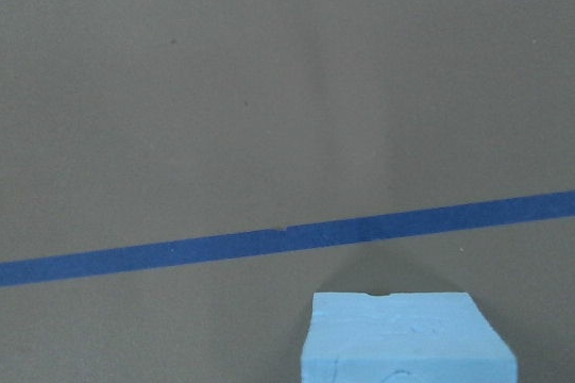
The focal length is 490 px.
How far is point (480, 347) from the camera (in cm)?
14.5
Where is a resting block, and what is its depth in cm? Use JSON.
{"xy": [395, 360], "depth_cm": 13.9}
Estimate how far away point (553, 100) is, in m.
0.19
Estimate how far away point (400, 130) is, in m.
0.19
